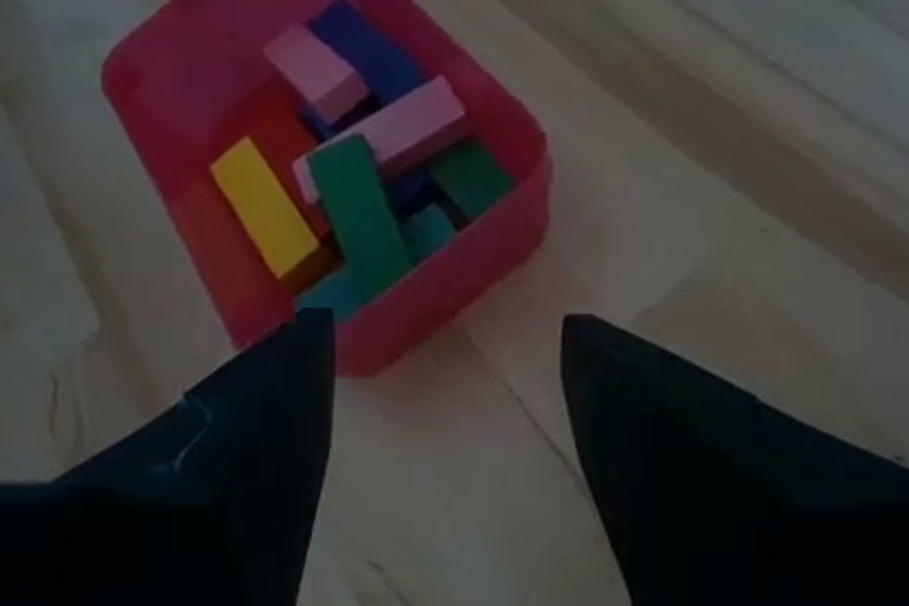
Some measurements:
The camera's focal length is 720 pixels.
Of the left or right border of the picture, which does the red tub at column 194, row 82 sit nearer to?
[A] right
[B] left
B

If each half of the frame held a separate inventory, which half's inventory, right or left, would be missing the red tub at column 194, row 82?
[A] right
[B] left
A

